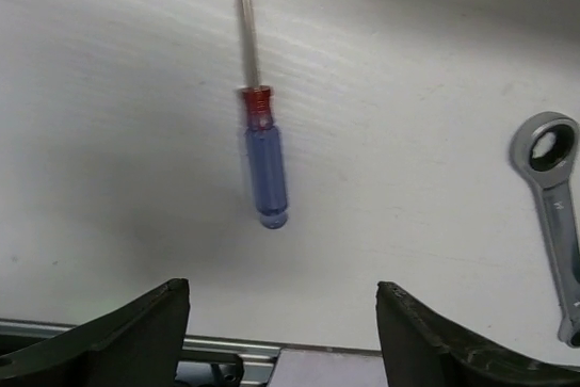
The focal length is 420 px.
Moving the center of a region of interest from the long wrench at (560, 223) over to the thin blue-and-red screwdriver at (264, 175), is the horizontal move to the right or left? left
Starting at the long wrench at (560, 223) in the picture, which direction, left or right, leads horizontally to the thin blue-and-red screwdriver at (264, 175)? left
